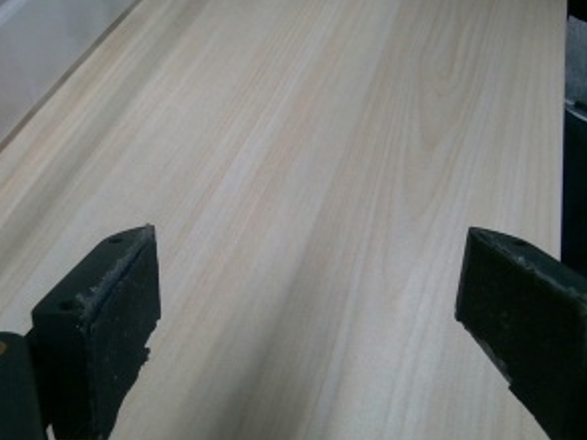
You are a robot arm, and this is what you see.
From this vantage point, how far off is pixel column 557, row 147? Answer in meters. 0.231 m
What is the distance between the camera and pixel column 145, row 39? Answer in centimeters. 20.5 cm
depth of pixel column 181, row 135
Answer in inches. 7.2 in
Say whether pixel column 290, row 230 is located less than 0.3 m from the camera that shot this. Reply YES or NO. YES
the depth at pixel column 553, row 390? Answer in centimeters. 6.9 cm
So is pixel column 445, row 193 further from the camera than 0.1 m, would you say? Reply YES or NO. YES
